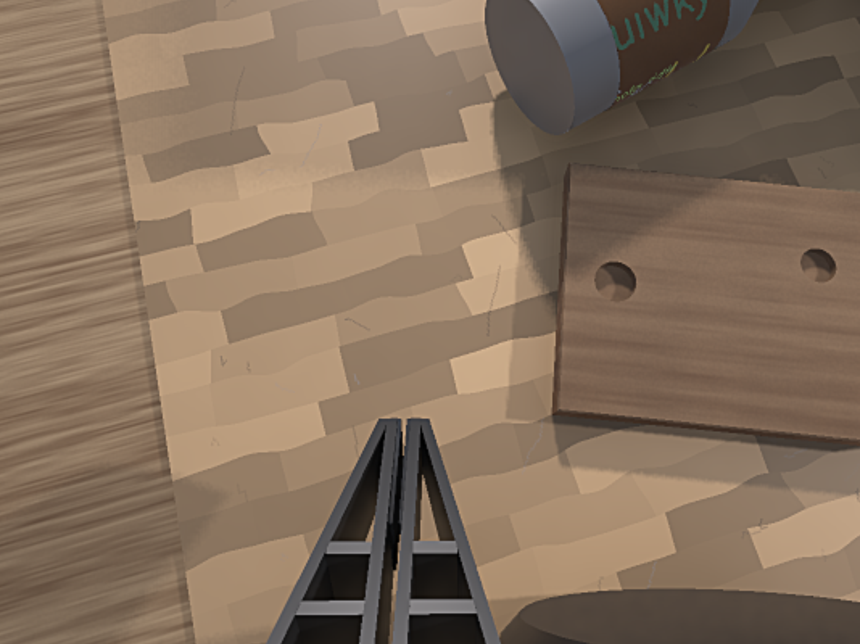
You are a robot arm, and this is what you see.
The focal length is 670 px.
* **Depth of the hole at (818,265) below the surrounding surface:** 0.3 centimetres
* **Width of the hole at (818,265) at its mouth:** 1.0 centimetres
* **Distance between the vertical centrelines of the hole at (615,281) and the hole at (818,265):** 5.8 centimetres
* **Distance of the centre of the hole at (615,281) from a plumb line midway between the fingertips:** 7.1 centimetres
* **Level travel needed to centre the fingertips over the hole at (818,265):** 12.3 centimetres
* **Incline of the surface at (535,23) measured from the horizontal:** 89°
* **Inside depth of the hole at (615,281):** 0.4 centimetres
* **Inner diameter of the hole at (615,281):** 1.2 centimetres
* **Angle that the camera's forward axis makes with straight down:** 14°
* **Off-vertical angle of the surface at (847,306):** 90°
